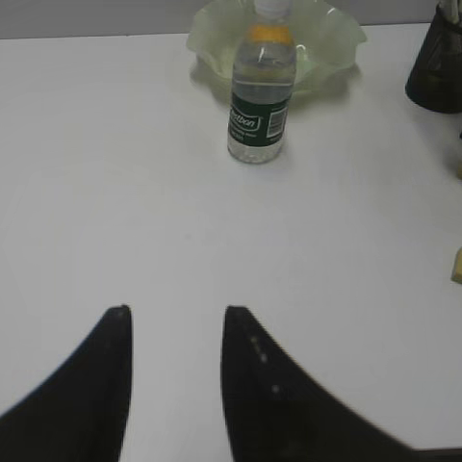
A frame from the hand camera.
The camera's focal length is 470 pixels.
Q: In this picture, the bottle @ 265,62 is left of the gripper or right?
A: right
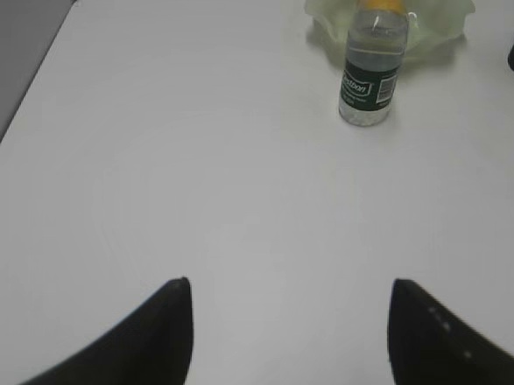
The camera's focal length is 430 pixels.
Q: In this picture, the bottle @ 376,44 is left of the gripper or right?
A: right
